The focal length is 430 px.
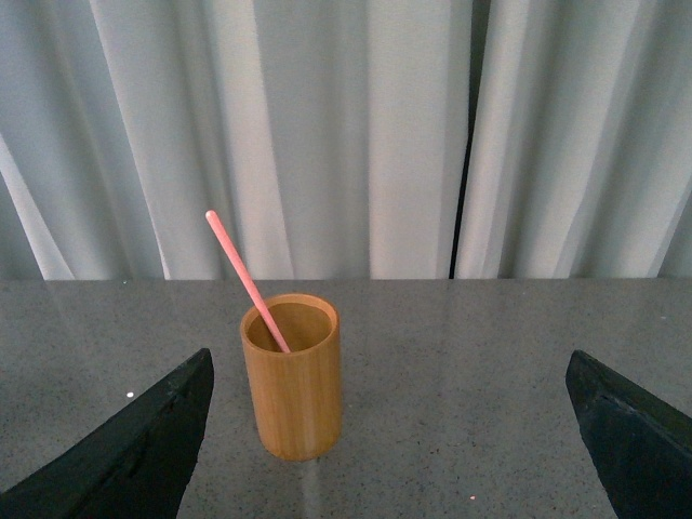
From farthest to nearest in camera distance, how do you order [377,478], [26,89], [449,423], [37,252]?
[37,252], [26,89], [449,423], [377,478]

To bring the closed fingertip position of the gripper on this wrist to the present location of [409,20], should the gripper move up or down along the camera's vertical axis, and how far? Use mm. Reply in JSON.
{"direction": "up", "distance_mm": 295}

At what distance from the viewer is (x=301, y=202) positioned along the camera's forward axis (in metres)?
0.588

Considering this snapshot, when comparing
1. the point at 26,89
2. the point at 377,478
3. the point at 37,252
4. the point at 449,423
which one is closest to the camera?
the point at 377,478

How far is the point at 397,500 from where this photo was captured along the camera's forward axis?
351 mm

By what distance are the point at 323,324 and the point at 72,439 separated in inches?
10.54

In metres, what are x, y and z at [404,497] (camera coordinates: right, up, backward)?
(0.048, -0.192, -0.353)

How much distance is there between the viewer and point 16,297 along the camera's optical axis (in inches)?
24.02

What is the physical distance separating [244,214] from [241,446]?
1.062 ft

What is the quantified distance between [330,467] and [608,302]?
0.452 metres

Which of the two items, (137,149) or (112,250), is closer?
(137,149)

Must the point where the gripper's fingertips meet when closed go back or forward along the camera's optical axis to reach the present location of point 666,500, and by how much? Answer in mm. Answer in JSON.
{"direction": "back", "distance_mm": 28}

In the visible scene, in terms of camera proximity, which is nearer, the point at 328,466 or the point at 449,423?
the point at 328,466

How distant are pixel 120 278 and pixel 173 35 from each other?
38.1 cm

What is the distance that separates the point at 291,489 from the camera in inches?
14.19

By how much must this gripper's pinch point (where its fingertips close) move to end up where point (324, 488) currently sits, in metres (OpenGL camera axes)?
(-0.026, -0.166, -0.261)

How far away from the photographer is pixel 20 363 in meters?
0.497

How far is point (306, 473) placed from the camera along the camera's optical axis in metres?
0.373

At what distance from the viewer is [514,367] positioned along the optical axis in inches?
19.10

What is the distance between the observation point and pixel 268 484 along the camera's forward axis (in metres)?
0.364

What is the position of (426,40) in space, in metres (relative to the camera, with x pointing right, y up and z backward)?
(0.090, 0.254, -0.483)

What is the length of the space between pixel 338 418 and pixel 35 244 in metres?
0.531

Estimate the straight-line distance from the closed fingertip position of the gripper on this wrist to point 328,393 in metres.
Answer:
0.271

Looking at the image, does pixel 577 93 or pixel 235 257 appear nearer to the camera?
pixel 235 257

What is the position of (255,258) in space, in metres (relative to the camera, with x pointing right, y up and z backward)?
(-0.136, 0.010, -0.644)

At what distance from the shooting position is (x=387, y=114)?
52.8 cm

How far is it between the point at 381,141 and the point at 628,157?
0.348 metres
